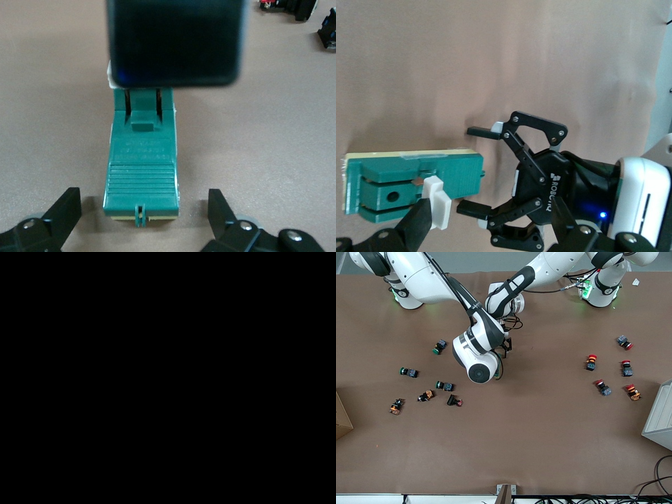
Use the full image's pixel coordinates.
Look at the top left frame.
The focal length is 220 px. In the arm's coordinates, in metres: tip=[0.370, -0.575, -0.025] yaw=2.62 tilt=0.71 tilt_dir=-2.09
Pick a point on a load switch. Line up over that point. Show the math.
Load switch: pixel (142, 167)
Where the gripper would land: (143, 201)
Gap right in the image ≈ 0.002 m
Gap up in the image ≈ 0.009 m
Image right, in the arm's axes = (cos(yaw), sin(yaw)) = (cos(2.62), sin(2.62)) = (-0.867, 0.498)
Image up, in the arm's axes = (-sin(yaw), cos(yaw)) = (-0.498, -0.867)
Move = gap right × image right + gap up × image up = 0.002 × (-0.867, 0.498) + 0.009 × (-0.498, -0.867) = (-0.006, -0.007) m
Goal = tip + move = (0.370, -0.575) + (-0.006, -0.007) = (0.364, -0.582) m
Distance to move = √((-0.006)² + (-0.007)²) = 0.009 m
Lined up before the move (within 0.02 m)? 0.009 < 0.02, so yes
